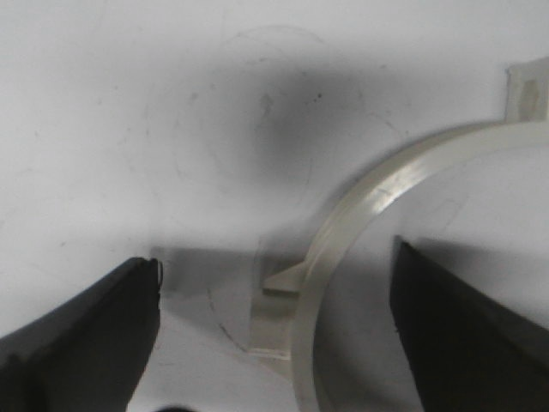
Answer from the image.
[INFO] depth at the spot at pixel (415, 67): 12 centimetres.
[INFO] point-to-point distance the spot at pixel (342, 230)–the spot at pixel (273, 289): 3 centimetres.
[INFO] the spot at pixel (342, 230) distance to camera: 11 centimetres.
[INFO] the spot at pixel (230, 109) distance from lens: 12 centimetres.
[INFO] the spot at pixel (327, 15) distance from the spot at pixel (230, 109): 4 centimetres.
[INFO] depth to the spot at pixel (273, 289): 13 centimetres.
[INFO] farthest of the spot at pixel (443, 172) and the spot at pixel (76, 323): The spot at pixel (443, 172).
